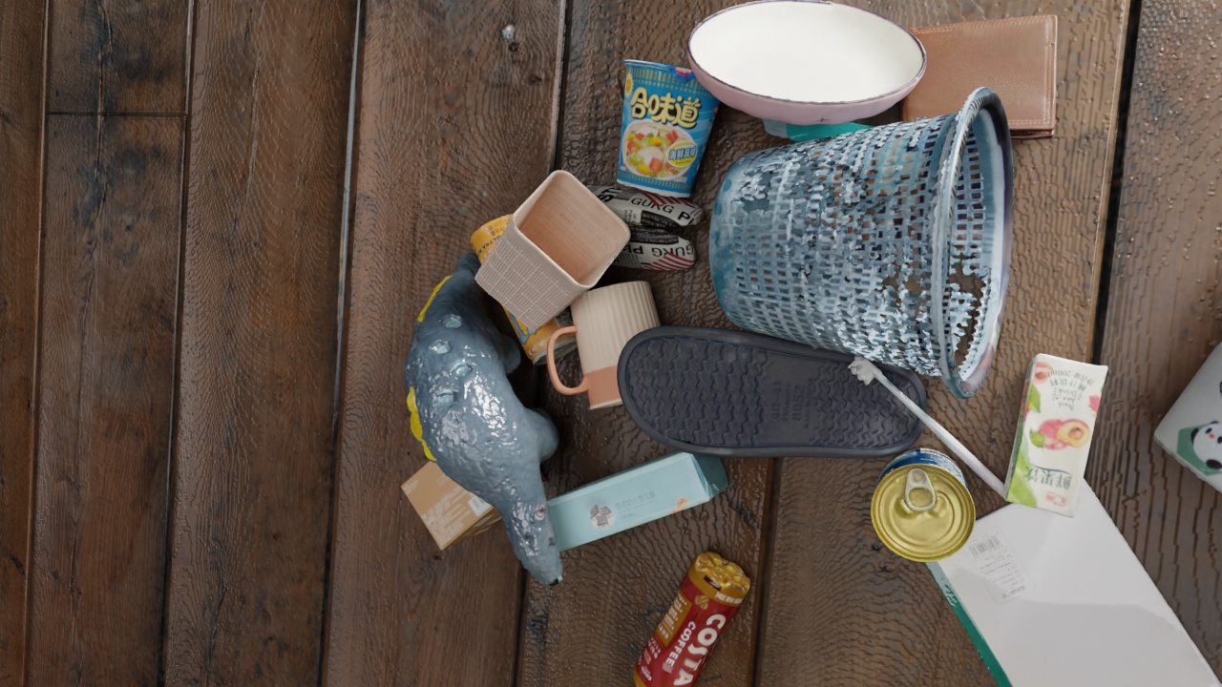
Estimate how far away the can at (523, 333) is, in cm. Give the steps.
Opposite edges: (490, 220), (560, 358)
True span parallel to the image plane ≈ 15.5 cm
Apparent span = √((560 − 490)² + (358 − 220)²) = 155 px
Focal length ≈ 880 px
Distance from the camera = focal length × true span / apparent span = 880 × 15.5 / 155 = 88.0 cm
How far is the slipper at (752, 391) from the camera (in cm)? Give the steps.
Opposite edges: (619, 391), (924, 426)
True span parallel to the image plane ≈ 27.3 cm
Apparent span = √((924 − 619)² + (426 − 391)²) = 307 px
Distance from the camera = focal length × true span / apparent span = 880 × 27.3 / 307 = 78.3 cm
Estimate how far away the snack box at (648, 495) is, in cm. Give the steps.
Opposite edges: (551, 524), (723, 466)
True span parallel to the image plane ≈ 17.2 cm
Apparent span = √((723 − 551)² + (524 − 466)²) = 182 px
Distance from the camera = focal length × true span / apparent span = 880 × 17.2 / 182 = 83.2 cm
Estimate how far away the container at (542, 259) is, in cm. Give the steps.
Opposite edges: (599, 198), (502, 305)
True span parallel to the image plane ≈ 13.1 cm
Apparent span = √((599 − 502)² + (305 − 198)²) = 144 px
Distance from the camera = focal length × true span / apparent span = 880 × 13.1 / 144 = 80.1 cm
